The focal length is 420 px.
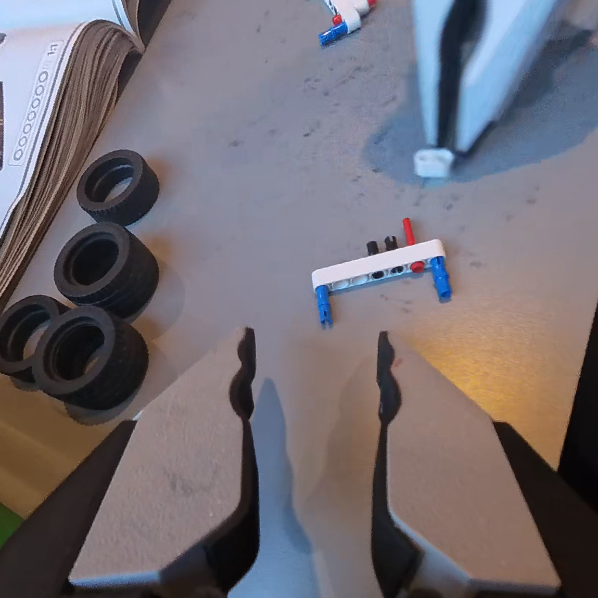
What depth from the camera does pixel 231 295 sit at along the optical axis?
0.200 meters

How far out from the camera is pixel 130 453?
8.2 centimetres

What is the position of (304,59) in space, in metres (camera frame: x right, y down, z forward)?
(0.004, -0.131, 0.267)

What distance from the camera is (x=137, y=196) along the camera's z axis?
0.237 meters

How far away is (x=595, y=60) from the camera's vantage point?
20.3cm

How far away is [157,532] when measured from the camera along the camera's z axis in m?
0.064

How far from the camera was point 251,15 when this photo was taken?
30.6cm

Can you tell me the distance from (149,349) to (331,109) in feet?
0.511

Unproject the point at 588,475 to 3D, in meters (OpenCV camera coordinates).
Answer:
(0.169, 0.103, 0.222)

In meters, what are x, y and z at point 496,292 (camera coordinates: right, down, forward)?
(0.076, -0.001, 0.162)

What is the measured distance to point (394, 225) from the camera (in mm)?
192

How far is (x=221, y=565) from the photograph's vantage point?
0.064 m

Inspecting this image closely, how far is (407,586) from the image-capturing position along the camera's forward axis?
6.5 centimetres
